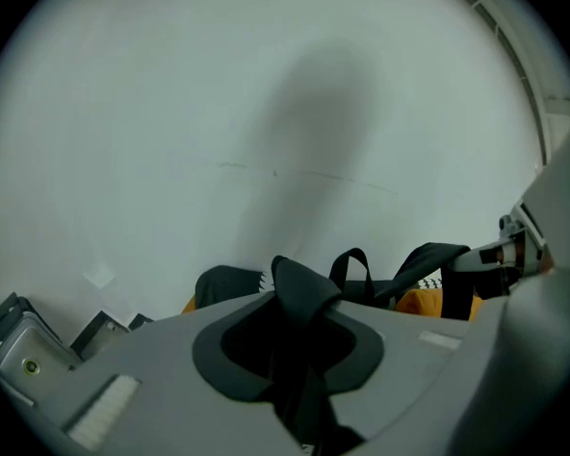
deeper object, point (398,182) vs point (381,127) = Point (398,182).
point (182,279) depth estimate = 0.453 meters.
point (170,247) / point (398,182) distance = 0.711 meters.
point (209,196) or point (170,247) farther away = Point (170,247).
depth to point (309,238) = 0.392 meters.
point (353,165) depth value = 0.317 meters.
